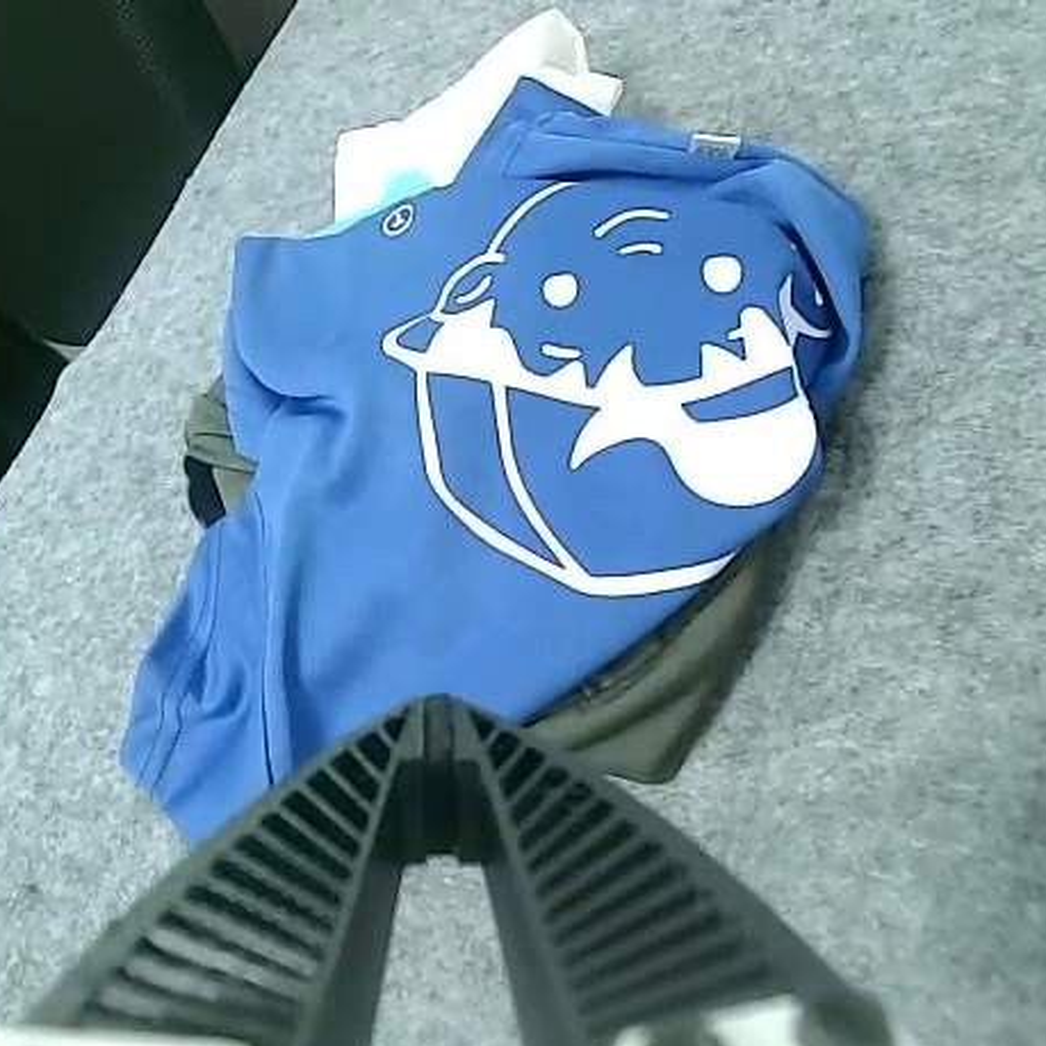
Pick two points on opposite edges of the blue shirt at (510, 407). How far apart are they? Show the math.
True size ≈ 23.9 cm
Edges: (176, 598), (857, 210)
Size in pixels = √((857 - 176)² + (598 - 210)²) = 784 px
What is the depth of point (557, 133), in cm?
31.5
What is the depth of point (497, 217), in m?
0.30
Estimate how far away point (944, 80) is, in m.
0.33
